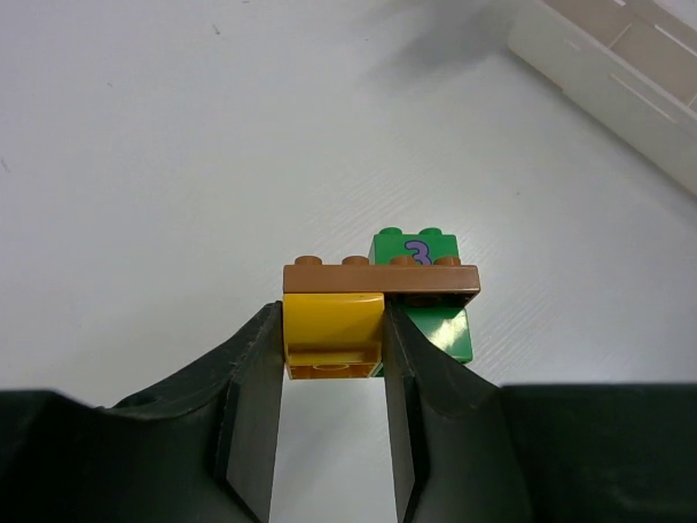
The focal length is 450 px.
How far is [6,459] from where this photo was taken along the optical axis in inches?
1.33

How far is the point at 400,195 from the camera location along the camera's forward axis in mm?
365

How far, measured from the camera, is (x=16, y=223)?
1.052 feet

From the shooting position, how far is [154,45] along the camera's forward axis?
1.281ft

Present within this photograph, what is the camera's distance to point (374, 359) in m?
0.145

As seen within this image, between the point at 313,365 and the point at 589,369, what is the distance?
0.892 feet

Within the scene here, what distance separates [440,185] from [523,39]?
0.177 m

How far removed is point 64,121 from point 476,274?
357 millimetres

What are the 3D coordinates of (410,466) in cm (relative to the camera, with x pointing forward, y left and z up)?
(7.8, -1.1, -3.6)

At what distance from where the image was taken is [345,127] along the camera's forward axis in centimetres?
38.3

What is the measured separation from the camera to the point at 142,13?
1.320 feet

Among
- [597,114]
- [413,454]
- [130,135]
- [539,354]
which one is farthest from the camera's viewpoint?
[597,114]

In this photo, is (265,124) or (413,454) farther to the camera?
(265,124)

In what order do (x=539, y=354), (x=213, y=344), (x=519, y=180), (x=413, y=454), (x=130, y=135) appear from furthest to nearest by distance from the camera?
(x=519, y=180) > (x=130, y=135) > (x=539, y=354) > (x=213, y=344) > (x=413, y=454)

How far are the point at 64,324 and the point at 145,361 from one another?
0.060 meters

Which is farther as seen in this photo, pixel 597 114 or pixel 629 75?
pixel 597 114

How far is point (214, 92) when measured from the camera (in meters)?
0.380

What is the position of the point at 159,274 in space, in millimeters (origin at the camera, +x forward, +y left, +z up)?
(319, 134, -9)

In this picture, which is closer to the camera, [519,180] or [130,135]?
[130,135]

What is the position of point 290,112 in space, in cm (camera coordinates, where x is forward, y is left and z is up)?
(38.1, 4.9, 12.6)

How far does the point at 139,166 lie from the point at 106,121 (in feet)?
0.170

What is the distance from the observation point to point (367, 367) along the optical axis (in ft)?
0.503

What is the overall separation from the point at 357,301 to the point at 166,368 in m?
0.211
